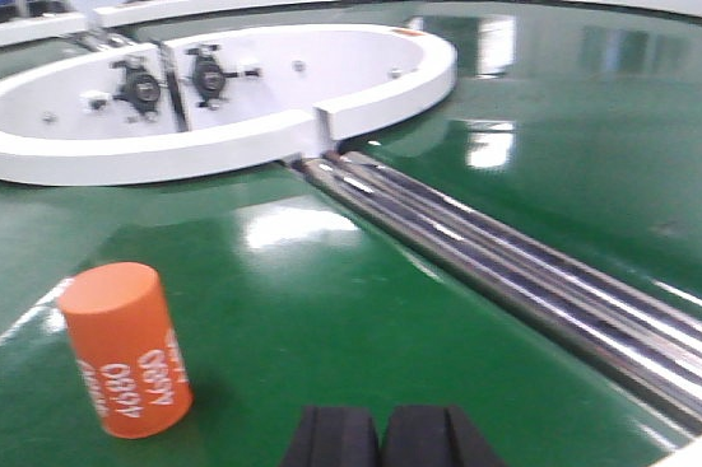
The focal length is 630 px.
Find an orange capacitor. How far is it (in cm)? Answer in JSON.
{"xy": [125, 350], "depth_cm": 29.3}
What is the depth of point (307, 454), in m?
0.099
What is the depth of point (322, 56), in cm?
106.6
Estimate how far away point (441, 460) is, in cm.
10.0
